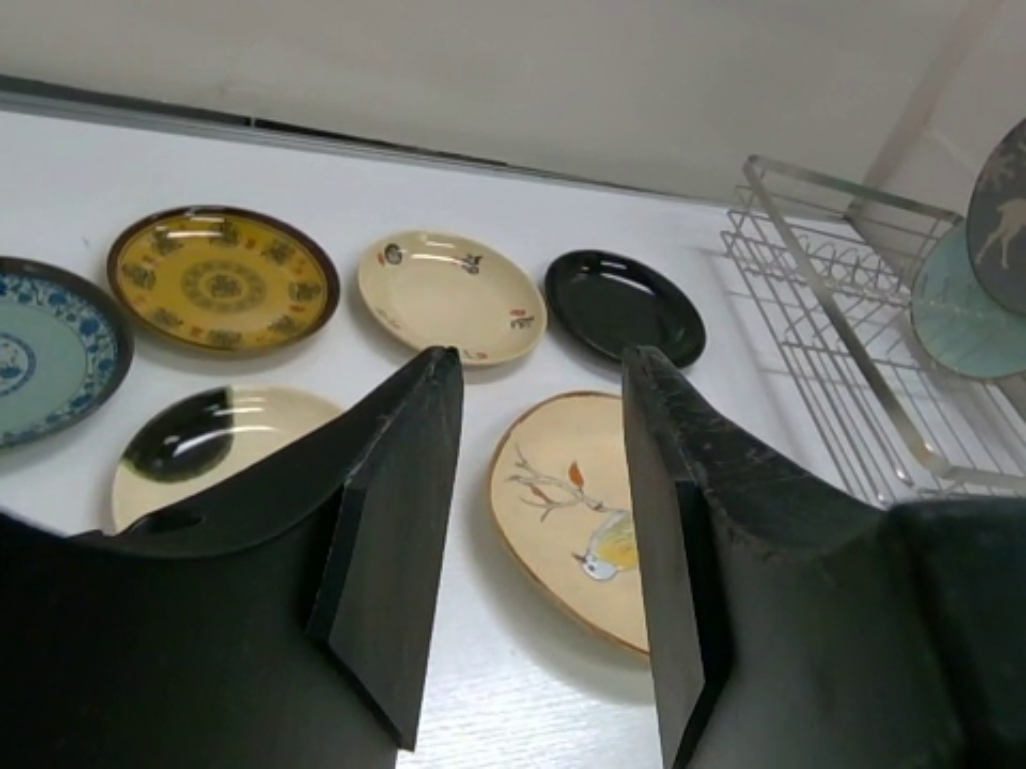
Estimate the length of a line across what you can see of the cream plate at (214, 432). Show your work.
Real span ~ 11.5 cm
Edges: (113, 484), (301, 391)
Span in the image = sqrt((301 - 113)**2 + (484 - 391)**2) = 210 px
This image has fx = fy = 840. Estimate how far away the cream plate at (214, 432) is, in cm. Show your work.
Distance from the camera = focal length * real span / span in the image = 840 * 11.5 / 210 = 46.0 cm
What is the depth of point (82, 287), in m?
0.512
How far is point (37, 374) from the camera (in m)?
0.465
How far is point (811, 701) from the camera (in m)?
0.048
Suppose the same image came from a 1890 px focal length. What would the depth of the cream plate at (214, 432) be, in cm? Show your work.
Distance from the camera = focal length * real span / span in the image = 1890 * 11.5 / 210 = 103.5 cm
